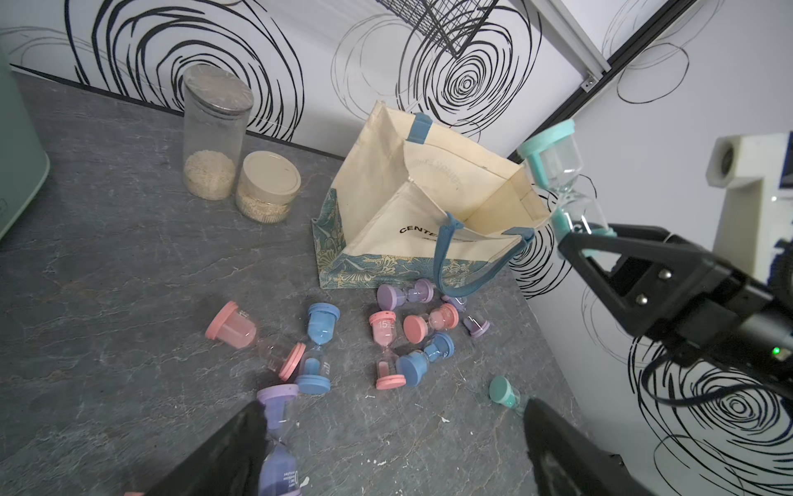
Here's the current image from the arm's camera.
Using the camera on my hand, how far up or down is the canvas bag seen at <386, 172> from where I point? 0.015 m up.
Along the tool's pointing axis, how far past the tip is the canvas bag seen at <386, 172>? 0.275 m.
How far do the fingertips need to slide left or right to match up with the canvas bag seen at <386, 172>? 0.008 m to the left.
